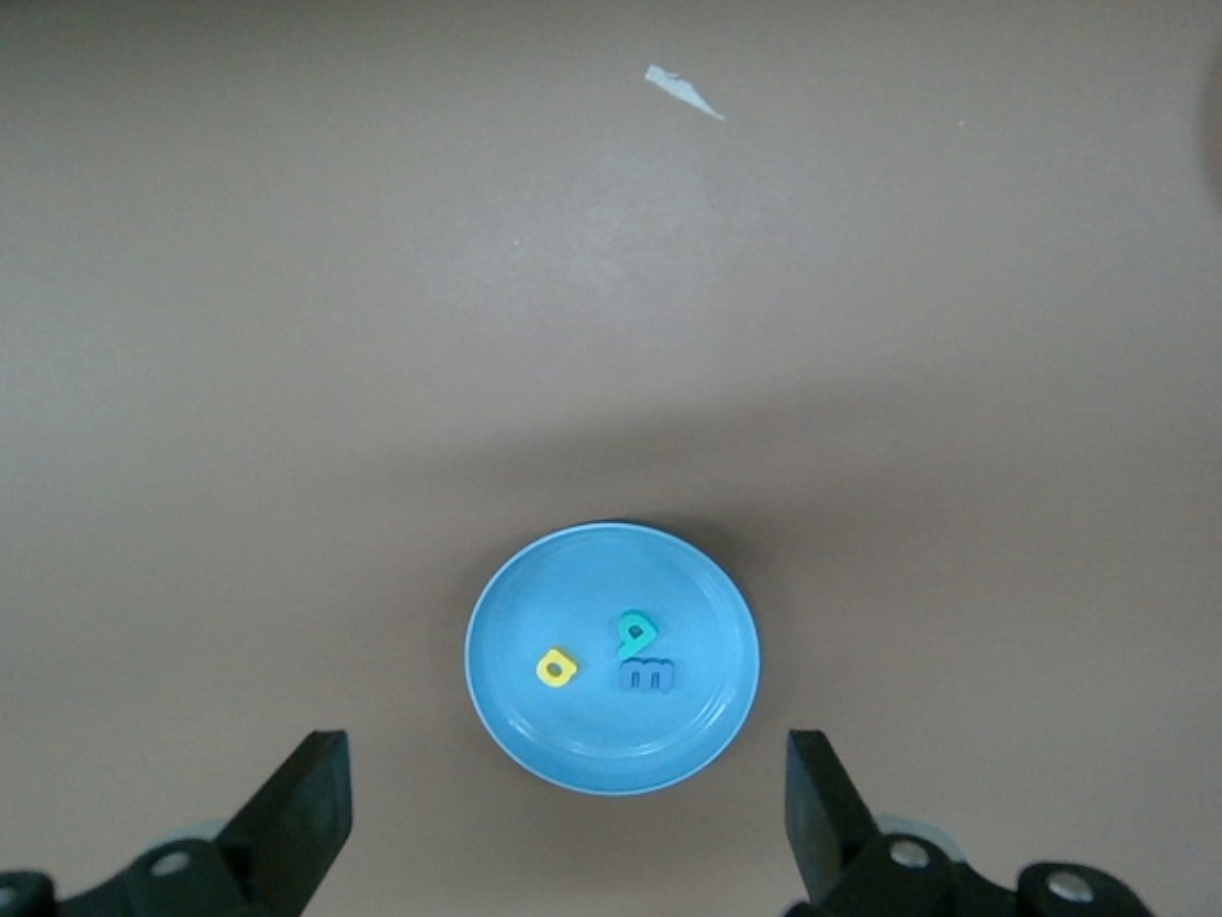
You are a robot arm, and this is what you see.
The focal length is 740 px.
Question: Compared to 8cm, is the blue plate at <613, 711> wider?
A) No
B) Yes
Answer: B

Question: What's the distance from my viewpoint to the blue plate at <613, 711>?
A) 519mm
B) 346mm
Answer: A

